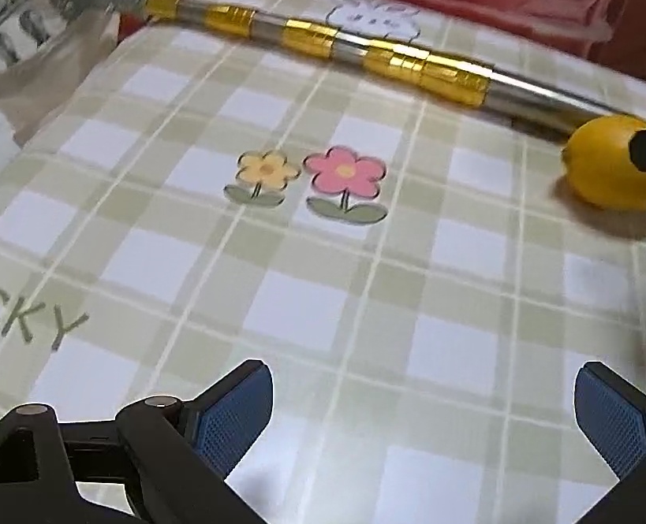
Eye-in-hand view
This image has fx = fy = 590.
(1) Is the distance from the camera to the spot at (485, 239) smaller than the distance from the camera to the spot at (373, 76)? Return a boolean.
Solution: True
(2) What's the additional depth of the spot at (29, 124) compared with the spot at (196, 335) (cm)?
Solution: 20.1 cm
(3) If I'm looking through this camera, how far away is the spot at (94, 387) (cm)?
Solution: 20.4 cm
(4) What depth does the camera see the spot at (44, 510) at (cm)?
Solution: 6.6 cm
